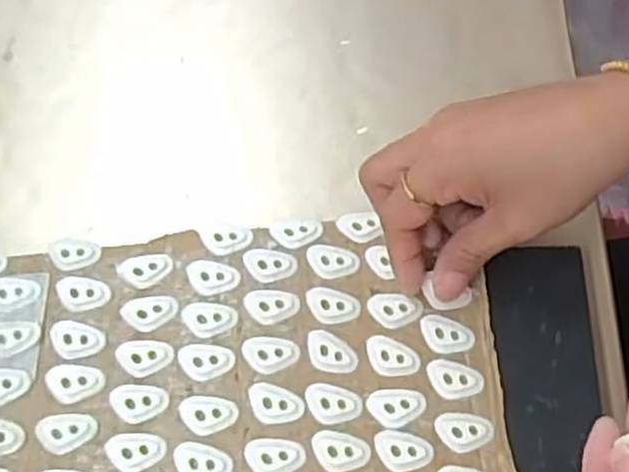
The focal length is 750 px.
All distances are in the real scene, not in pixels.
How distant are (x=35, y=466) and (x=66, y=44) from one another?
0.811 ft

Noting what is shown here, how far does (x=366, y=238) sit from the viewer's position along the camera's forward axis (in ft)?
1.22

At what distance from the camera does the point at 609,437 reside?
27.2cm

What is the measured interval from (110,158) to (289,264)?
0.423 ft

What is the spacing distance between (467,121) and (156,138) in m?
0.20

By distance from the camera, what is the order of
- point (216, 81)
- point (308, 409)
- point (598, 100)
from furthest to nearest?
point (216, 81), point (308, 409), point (598, 100)

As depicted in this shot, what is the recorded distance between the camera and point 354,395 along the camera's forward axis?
13.40 inches

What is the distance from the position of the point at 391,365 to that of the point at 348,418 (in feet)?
0.10

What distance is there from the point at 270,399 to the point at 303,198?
11.8 cm

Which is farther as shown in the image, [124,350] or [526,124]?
[124,350]

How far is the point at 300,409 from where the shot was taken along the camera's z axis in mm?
339

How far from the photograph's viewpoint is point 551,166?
0.983ft

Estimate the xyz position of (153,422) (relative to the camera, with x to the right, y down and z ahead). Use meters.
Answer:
(-0.069, 0.082, 0.345)

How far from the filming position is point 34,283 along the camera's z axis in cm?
37.7

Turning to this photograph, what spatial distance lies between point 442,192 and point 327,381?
10.2 cm

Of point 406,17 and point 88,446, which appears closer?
point 88,446

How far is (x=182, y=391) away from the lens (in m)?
0.35

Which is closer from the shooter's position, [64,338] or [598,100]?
[598,100]

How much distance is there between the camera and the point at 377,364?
1.131 ft

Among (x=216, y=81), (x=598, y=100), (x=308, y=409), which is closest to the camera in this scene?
(x=598, y=100)

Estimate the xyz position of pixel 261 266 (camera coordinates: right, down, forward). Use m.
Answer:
(-0.024, 0.014, 0.369)

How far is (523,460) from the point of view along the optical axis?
323mm

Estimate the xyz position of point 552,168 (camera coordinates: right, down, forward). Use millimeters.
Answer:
(99, -28, 300)
